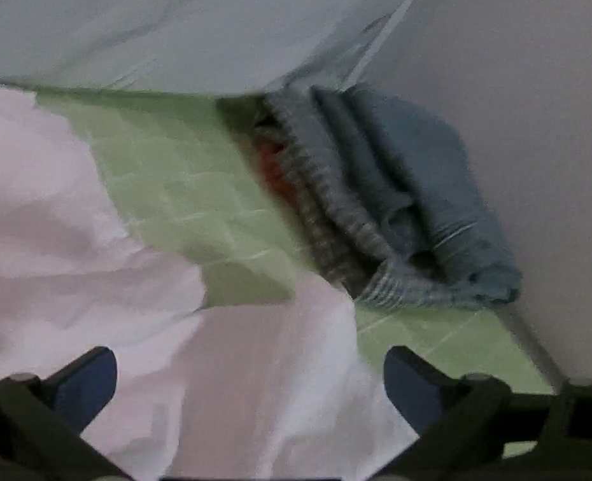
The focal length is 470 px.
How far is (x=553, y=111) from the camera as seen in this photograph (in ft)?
1.706

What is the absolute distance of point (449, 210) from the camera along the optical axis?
0.405m

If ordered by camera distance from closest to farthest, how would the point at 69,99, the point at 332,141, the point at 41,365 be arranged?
the point at 41,365 → the point at 69,99 → the point at 332,141

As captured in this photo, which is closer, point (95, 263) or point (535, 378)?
point (95, 263)

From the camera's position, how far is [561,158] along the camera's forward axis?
525 mm

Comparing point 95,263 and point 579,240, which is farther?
point 579,240

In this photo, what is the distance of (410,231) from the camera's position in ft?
1.335

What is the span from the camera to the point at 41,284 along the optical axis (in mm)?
234

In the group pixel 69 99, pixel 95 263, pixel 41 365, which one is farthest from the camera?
pixel 69 99

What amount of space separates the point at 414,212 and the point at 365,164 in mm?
62

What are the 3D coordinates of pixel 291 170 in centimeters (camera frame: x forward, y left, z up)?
(42.4, 0.3, 6.3)

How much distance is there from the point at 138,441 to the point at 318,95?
15.43 inches

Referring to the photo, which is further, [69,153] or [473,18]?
[473,18]

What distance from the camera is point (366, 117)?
456mm

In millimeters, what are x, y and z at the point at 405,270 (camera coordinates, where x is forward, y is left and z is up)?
(392, -93, -25)

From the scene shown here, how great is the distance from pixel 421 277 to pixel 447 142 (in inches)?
8.37

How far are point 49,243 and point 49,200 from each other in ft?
0.119

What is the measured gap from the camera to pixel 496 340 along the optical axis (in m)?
0.492

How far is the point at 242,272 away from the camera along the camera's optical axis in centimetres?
34.0

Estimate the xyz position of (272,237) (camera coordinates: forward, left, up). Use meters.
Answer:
(0.389, 0.019, 0.002)

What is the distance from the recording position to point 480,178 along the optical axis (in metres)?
0.592

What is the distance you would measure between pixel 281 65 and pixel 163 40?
13.2cm
